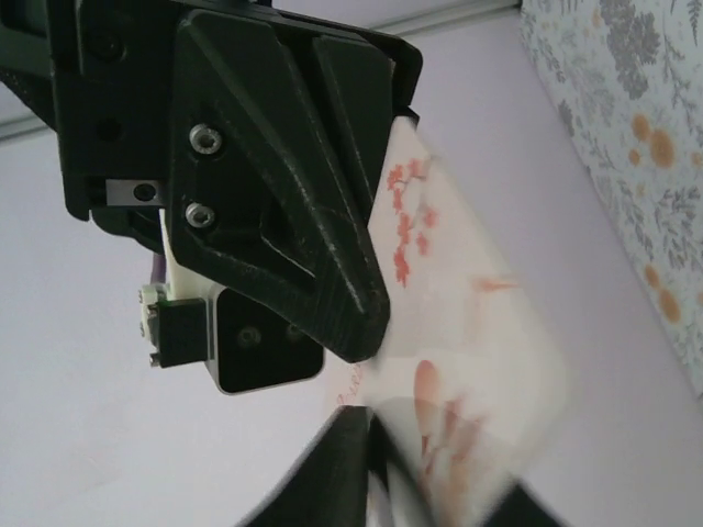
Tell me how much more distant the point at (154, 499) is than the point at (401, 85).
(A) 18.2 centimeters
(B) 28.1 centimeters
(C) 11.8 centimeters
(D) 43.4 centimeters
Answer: D
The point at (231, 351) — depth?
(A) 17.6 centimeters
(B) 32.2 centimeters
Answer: A
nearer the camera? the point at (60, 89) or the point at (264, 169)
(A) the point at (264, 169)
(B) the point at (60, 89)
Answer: A
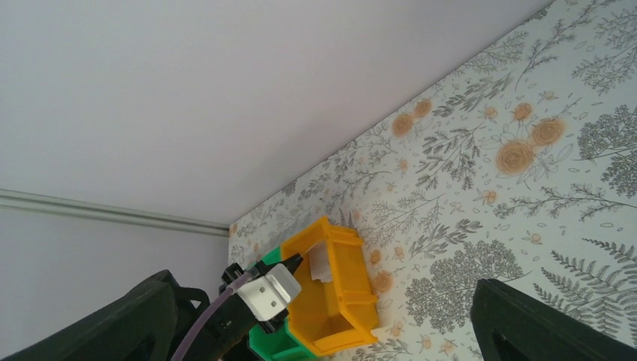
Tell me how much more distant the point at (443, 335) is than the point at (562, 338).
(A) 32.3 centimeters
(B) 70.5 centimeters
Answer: A
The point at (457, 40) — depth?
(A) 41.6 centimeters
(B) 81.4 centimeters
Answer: A
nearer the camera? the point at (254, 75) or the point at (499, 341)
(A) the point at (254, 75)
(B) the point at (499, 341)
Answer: B
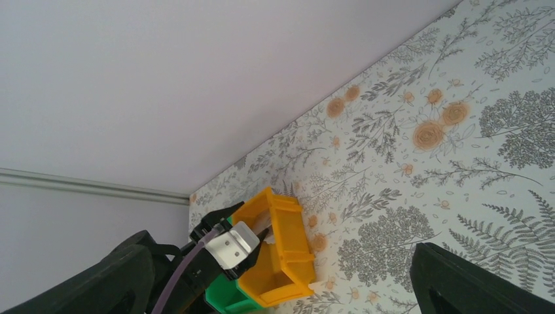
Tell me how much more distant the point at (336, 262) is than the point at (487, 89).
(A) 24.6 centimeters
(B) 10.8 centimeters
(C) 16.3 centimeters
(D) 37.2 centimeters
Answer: B
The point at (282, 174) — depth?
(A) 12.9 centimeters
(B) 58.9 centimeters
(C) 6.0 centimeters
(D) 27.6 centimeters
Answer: B
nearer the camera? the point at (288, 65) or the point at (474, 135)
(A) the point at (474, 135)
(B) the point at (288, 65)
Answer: A
